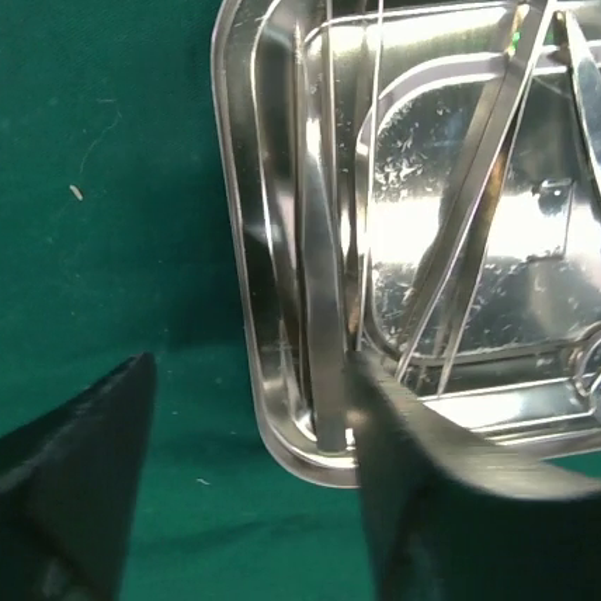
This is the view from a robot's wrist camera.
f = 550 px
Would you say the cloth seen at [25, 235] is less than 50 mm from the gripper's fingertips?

No.

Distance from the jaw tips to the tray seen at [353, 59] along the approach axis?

Roughly 49 mm.

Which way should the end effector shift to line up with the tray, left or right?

Right.

